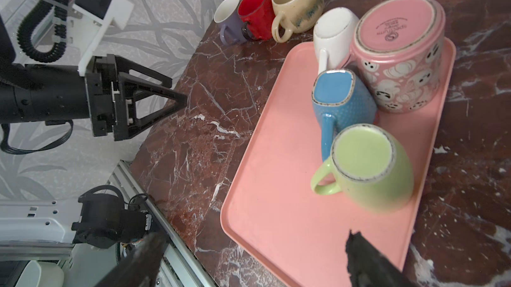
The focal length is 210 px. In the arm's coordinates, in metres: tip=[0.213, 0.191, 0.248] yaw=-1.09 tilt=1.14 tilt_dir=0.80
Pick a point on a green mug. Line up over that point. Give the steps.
Green mug: pixel (372, 173)
Spot straight below the gripper: (359, 257)
Offset right in the image ≈ 0.048 m
Offset up in the image ≈ 0.059 m
Image right, in the arm's axes = (cos(yaw), sin(yaw)) = (cos(-1.09), sin(-1.09)) = (0.462, -0.887)
Image up, in the arm's axes = (-sin(yaw), cos(yaw)) = (0.887, 0.462)
Move = offset right × image right + offset up × image up = 0.048 × (0.462, -0.887) + 0.059 × (0.887, 0.462) = (0.075, -0.015) m
Goal = tip + move = (0.213, 0.191) + (0.075, -0.015) = (0.288, 0.176) m
Length of the move = √(0.075² + (-0.015)²) = 0.076 m
Lined up already (within 0.02 m)? 0.076 ≥ 0.02, so no
